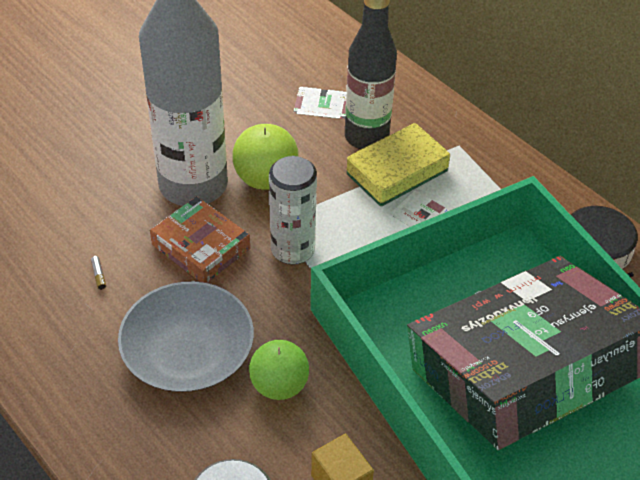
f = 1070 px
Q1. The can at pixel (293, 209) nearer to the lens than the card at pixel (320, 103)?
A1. Yes.

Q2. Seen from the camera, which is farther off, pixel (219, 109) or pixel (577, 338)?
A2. Pixel (219, 109).

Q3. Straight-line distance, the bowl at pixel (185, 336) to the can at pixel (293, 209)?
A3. 0.6ft.

